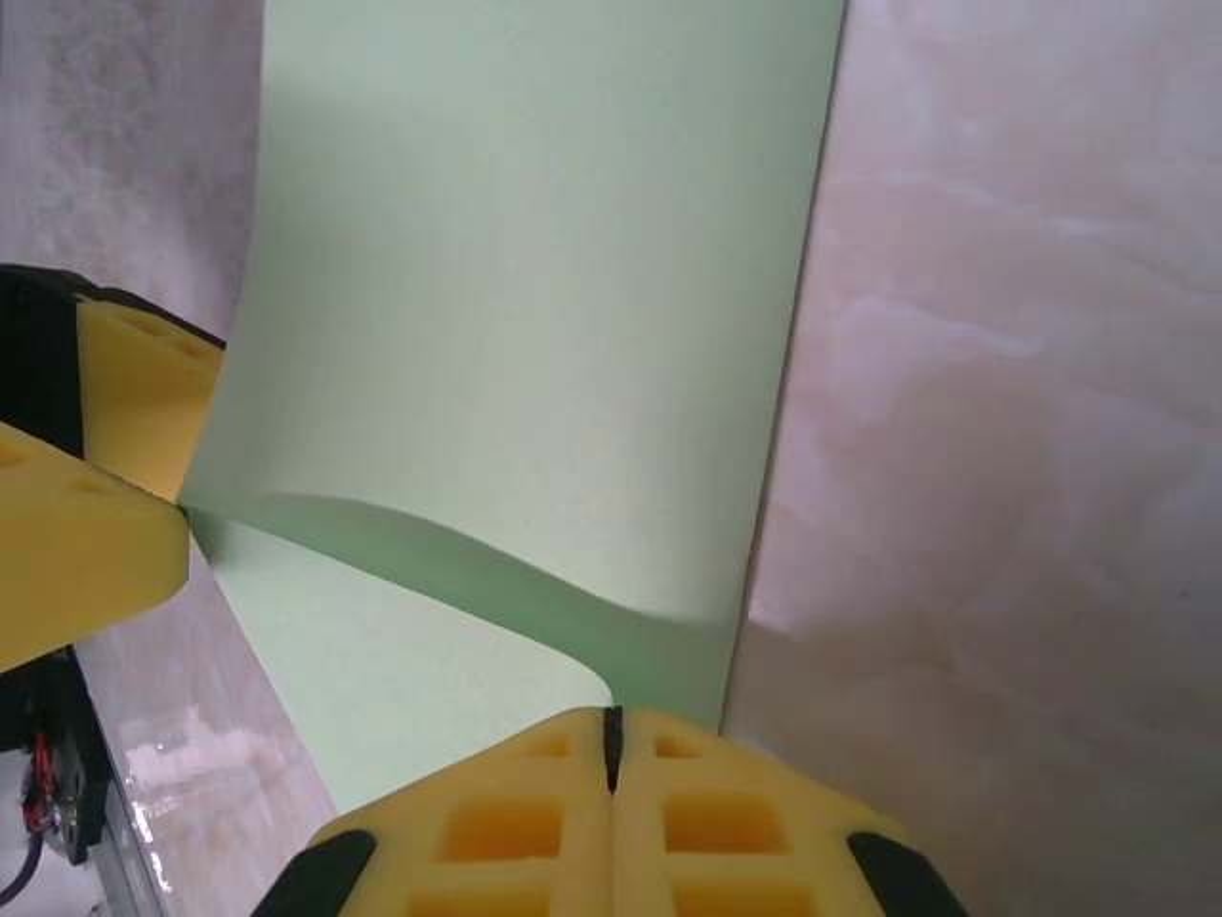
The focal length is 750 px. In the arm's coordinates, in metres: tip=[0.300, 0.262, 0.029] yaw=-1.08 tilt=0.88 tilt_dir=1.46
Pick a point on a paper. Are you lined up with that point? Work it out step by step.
Paper: at (499, 386)
Where the gripper would land if it went straight down: (697, 718)
Gap right in the image ≈ -0.031 m
Gap up in the image ≈ 0.048 m
Image right, in the arm's axes = (cos(yaw), sin(yaw)) = (cos(-1.08), sin(-1.08)) = (0.471, -0.882)
Image up, in the arm's axes = (-sin(yaw), cos(yaw)) = (0.882, 0.471)
Move = gap right × image right + gap up × image up = -0.031 × (0.471, -0.882) + 0.048 × (0.882, 0.471) = (0.028, 0.050) m
Target = tip + move = (0.300, 0.262) + (0.028, 0.050) = (0.328, 0.312) m
Distance to move = √(0.028² + 0.050²) = 0.057 m
Lined up (within 0.02 m)? 0.057 ≥ 0.02, so no
